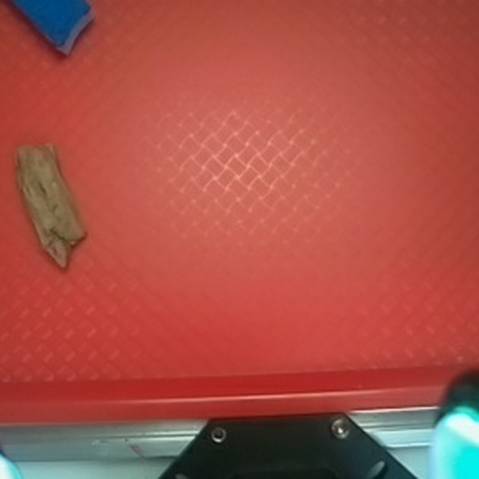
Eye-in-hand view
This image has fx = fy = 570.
**Looking at this photo's reflection in a mirror, which side of the picture is the brown wood-like wedge on, right or left? Format: JSON**
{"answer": "right"}

**If the photo were mistakenly rotated 180 degrees and then flipped top-to-bottom, which side of centre would the red tray at 399,180 be on, left or right? Format: JSON**
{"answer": "left"}

